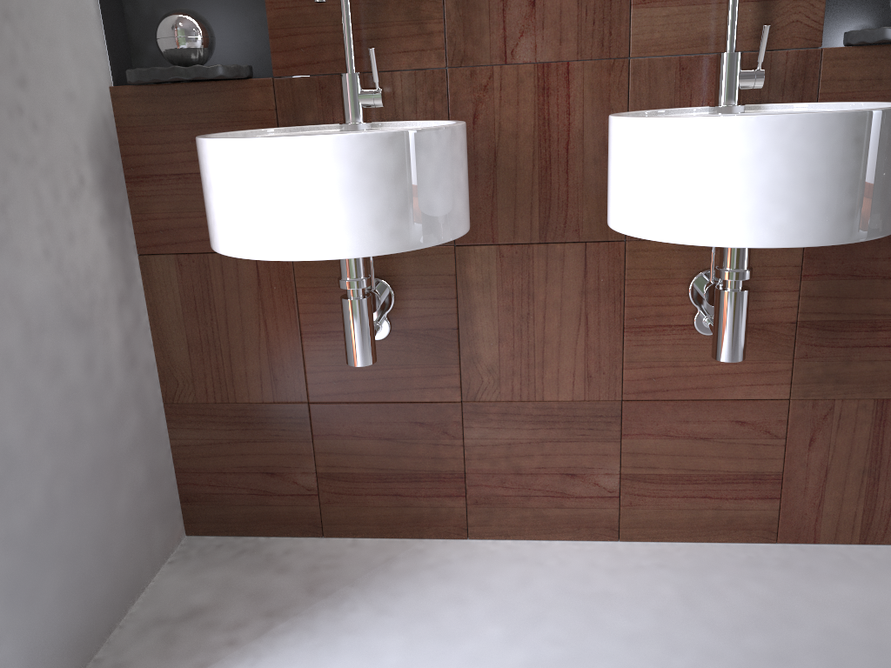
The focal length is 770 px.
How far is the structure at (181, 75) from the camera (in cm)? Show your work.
Opposite edges: (125, 76), (252, 70)
True span: about 23.1 cm
Span in the image = sqrt((252 - 125)^2 + (76 - 70)^2) = 127 px
Depth = focal length * true span / span in the image = 770 * 23.1 / 127 = 140.1 cm
